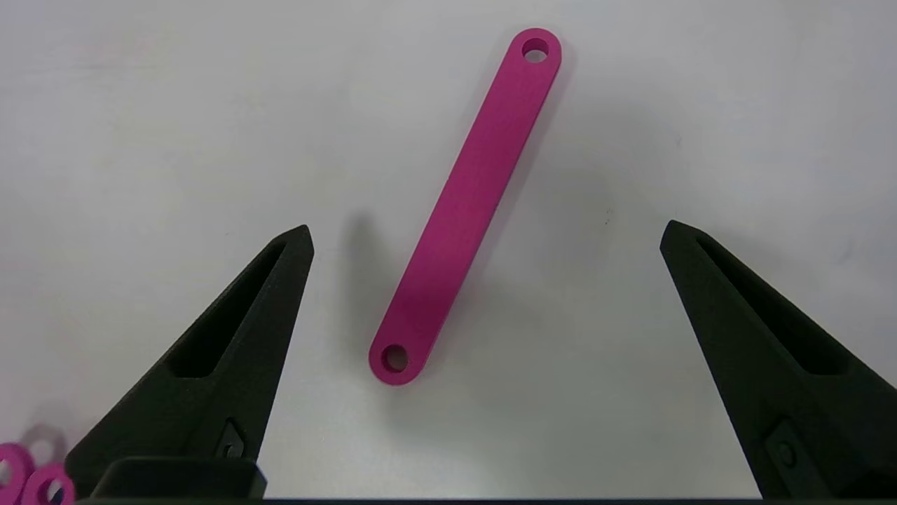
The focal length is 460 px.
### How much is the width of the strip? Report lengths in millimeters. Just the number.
19

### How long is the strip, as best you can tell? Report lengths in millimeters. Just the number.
130

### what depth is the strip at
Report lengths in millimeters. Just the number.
149

